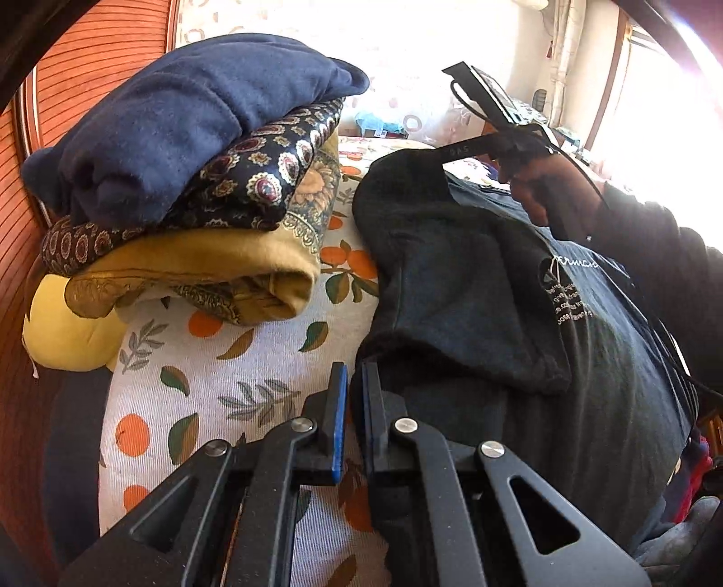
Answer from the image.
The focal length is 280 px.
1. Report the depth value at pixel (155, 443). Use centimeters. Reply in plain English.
Around 9.2 centimetres.
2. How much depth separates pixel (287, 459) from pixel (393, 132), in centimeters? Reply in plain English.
It's 156.3 centimetres farther away.
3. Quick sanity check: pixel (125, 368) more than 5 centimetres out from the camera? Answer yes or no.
yes
